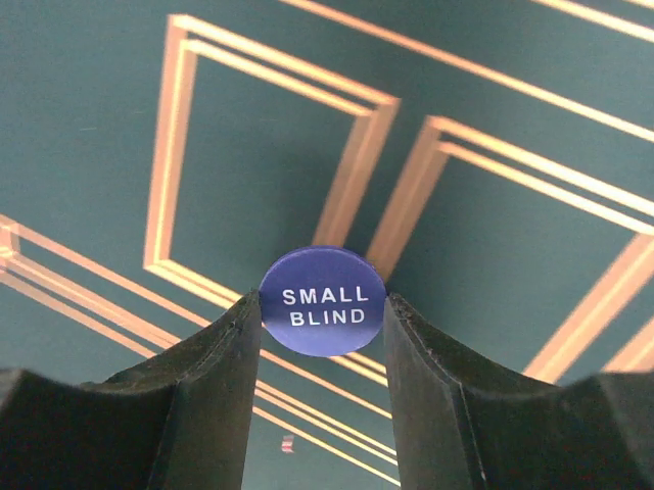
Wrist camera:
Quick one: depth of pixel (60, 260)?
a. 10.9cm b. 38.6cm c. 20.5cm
c
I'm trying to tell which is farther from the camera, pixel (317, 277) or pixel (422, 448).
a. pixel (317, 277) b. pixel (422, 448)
a
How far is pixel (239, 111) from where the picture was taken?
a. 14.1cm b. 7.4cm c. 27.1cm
a
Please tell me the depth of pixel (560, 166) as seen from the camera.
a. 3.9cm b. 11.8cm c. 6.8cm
b
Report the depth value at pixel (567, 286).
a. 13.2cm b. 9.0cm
a
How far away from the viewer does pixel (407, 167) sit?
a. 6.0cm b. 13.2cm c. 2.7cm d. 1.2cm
b
